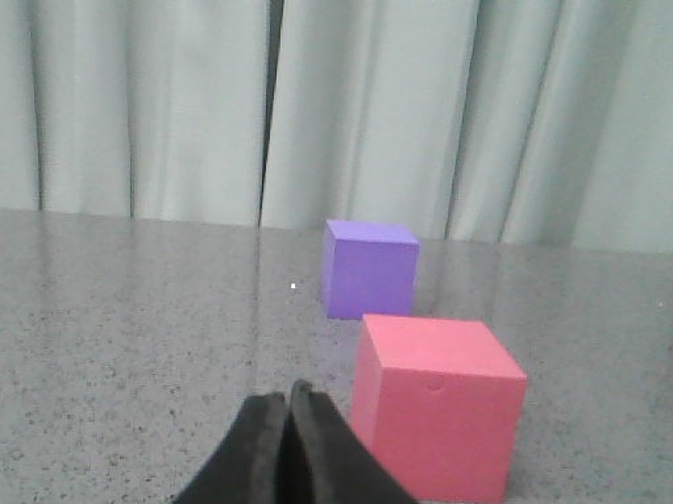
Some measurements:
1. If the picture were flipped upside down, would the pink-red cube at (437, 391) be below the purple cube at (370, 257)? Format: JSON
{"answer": "no"}
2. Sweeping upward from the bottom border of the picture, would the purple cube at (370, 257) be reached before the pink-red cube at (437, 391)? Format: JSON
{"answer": "no"}
